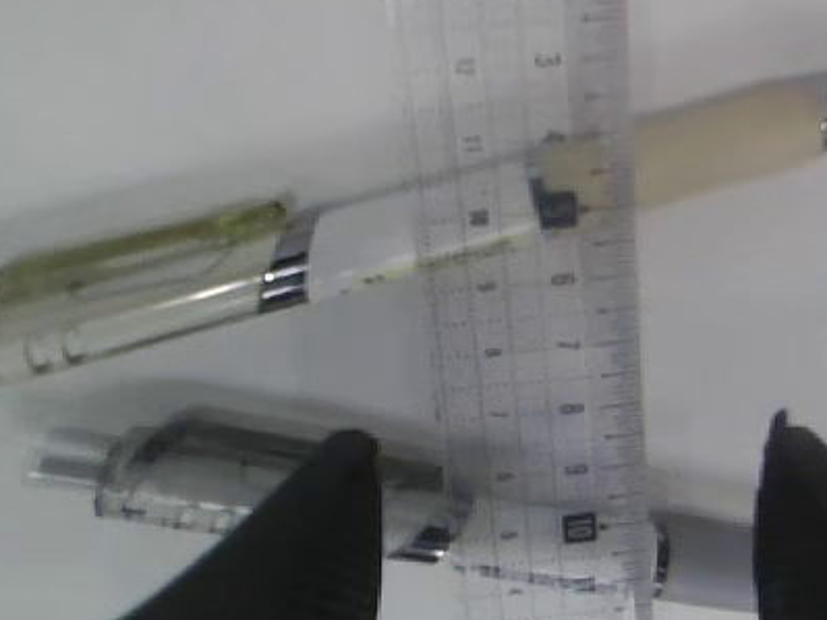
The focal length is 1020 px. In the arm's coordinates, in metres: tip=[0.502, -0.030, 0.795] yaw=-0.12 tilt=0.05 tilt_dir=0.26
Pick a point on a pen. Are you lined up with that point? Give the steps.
Pen: pixel (56, 310)
Where the gripper would land: (559, 376)
Error right in the image ≈ -0.067 m
Error up in the image ≈ 0.014 m
Image right, in the arm's axes = (cos(yaw), sin(yaw)) = (cos(-0.12), sin(-0.12)) = (0.993, -0.120)
Image up, in the arm's axes = (-sin(yaw), cos(yaw)) = (0.120, 0.993)
Move = error right * image right + error up * image up = -0.067 * (0.993, -0.120) + 0.014 * (0.120, 0.993) = (-0.065, 0.022) m
Target = tip + move = (0.502, -0.030) + (-0.065, 0.022) = (0.437, -0.008) m
Length of the move = sqrt((-0.065)^2 + 0.022^2) = 0.069 m
Lined up (within 0.02 m)? 0.069 >= 0.02, so no
